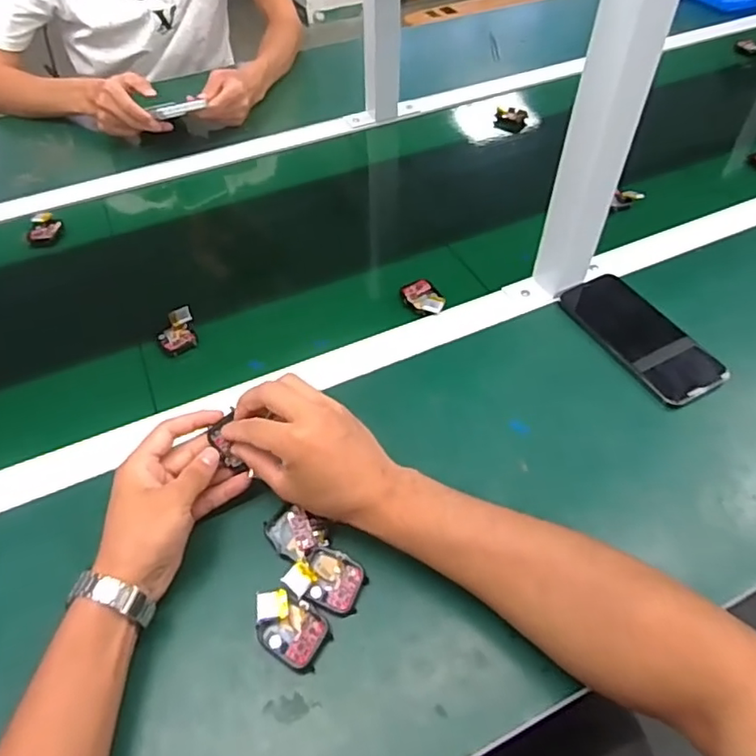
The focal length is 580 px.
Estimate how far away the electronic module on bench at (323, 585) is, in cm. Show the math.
Edge pixels: (292, 564), (359, 594)
Real size across the line of sight ≈ 5.5 cm
Size in pixels = √((359 − 292)² + (594 − 564)²) = 73 px
Distance = focal length × real size ÷ size in pixels = 580 × 5.5 ÷ 73 = 43.7 cm
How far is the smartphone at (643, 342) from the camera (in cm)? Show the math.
Edge pixels: (581, 283), (703, 394)
Real size across the line of sight ≈ 16.6 cm
Size in pixels = √((703 − 581)² + (394 − 283)²) = 165 px
Distance = focal length × real size ÷ size in pixels = 580 × 16.6 ÷ 165 = 58.4 cm
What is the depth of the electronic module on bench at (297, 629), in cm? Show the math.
Edge pixels: (256, 595), (326, 641)
Real size across the line of sight ≈ 5.9 cm
Size in pixels = √((326 − 256)² + (641 − 595)²) = 84 px
Distance = focal length × real size ÷ size in pixels = 580 × 5.9 ÷ 84 = 40.7 cm
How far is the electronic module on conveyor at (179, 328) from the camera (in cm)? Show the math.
Edge pixels: (177, 308), (177, 356)
Real size across the line of sight ≈ 5.0 cm
Size in pixels = 356 − 308 = 48 px
Distance = focal length × real size ÷ size in pixels = 580 × 5.0 ÷ 48 = 60.4 cm
